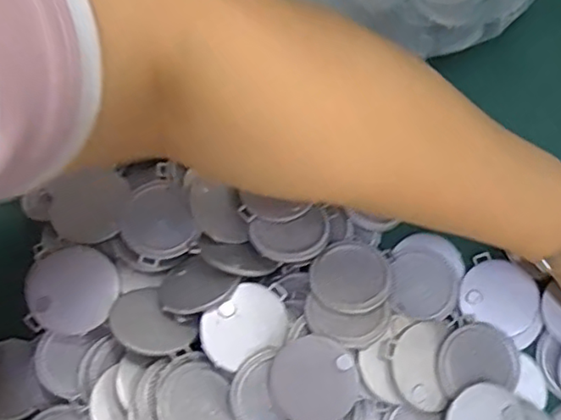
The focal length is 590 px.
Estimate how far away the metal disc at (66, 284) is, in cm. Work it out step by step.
Opposite edges: (24, 290), (120, 290)
True size ≈ 4.6 cm
Size in pixels = 120 − 24 = 96 px
Distance = focal length × true size ÷ size in pixels = 590 × 4.6 ÷ 96 = 28.3 cm
